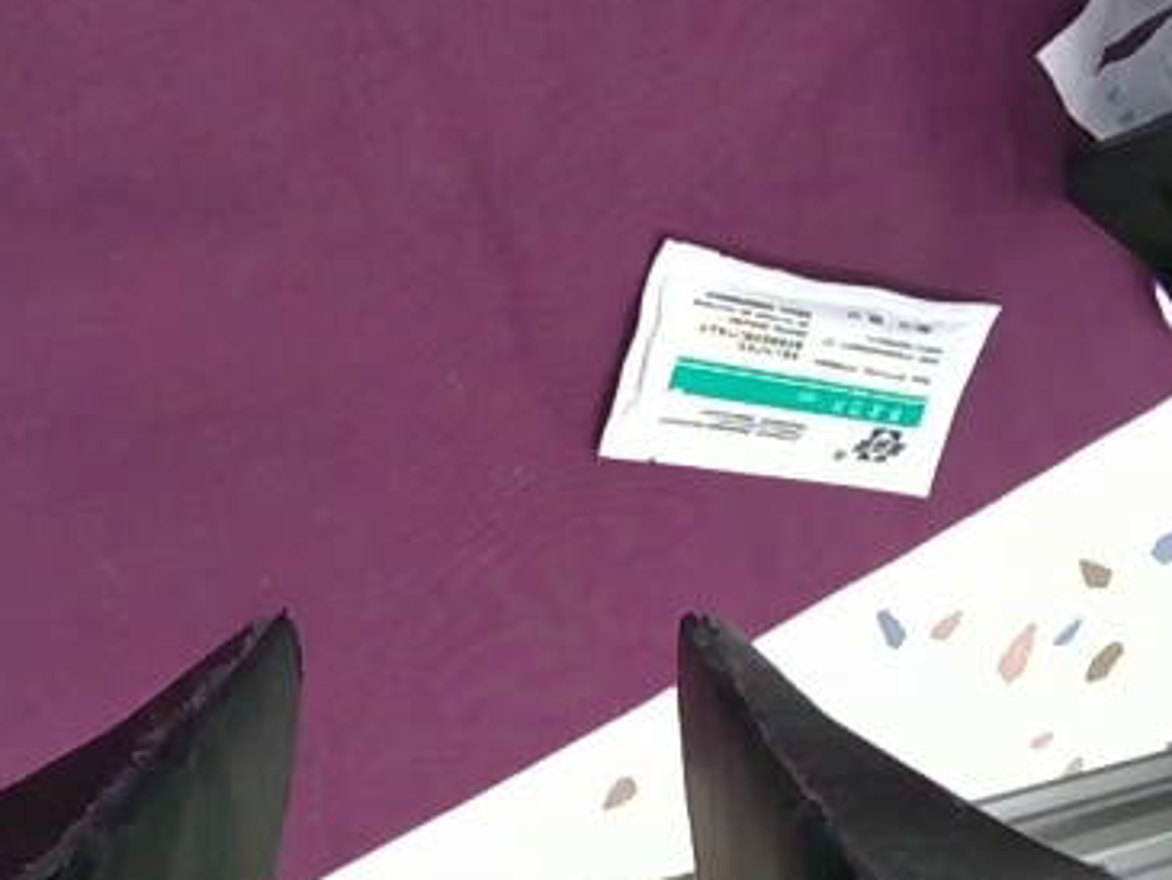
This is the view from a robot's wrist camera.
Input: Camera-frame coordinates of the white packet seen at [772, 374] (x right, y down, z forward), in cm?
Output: (4.6, -1.1, 27.0)
